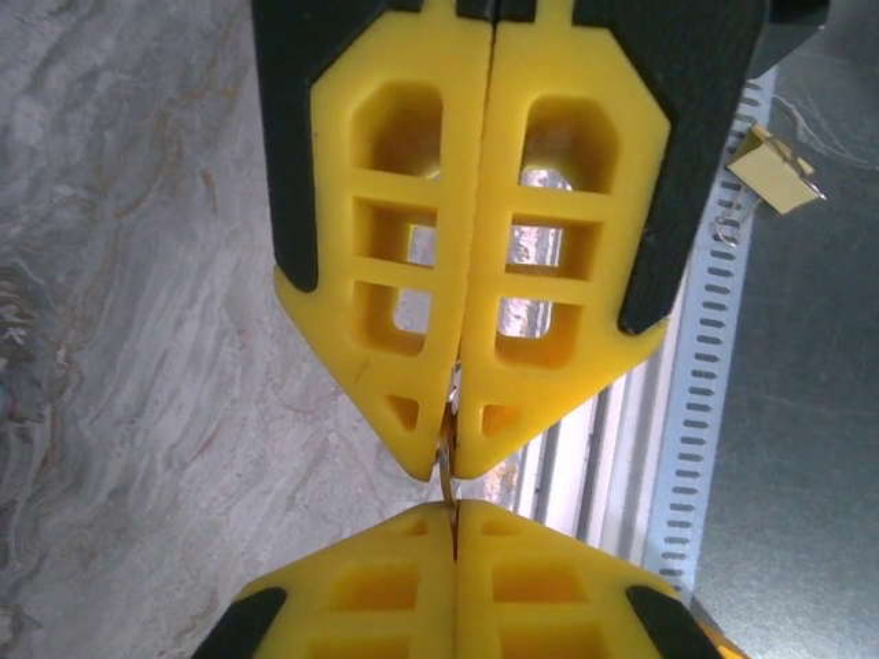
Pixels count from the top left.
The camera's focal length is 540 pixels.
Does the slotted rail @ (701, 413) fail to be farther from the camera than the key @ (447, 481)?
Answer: No.
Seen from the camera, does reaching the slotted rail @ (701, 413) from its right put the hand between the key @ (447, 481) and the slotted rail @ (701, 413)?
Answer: No.
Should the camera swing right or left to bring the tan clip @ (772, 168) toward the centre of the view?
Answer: Right.
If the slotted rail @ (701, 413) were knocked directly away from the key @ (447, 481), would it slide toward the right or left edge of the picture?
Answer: Right.
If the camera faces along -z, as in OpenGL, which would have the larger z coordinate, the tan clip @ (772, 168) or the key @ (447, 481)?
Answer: The key.
